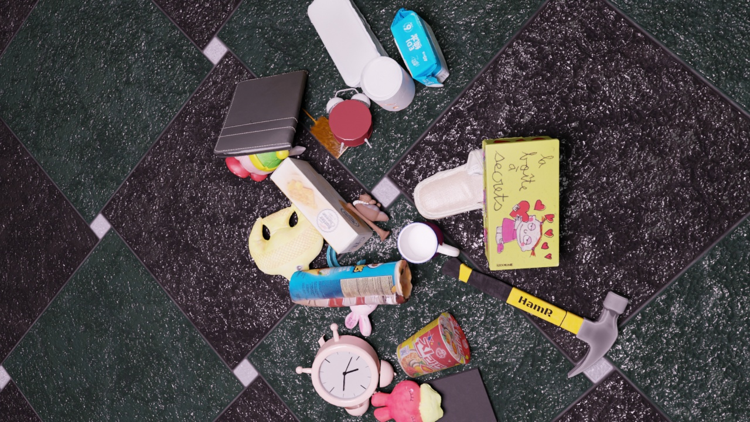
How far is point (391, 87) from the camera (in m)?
0.971
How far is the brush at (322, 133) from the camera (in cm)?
109.9
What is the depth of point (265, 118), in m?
1.060
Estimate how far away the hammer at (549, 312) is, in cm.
98.2
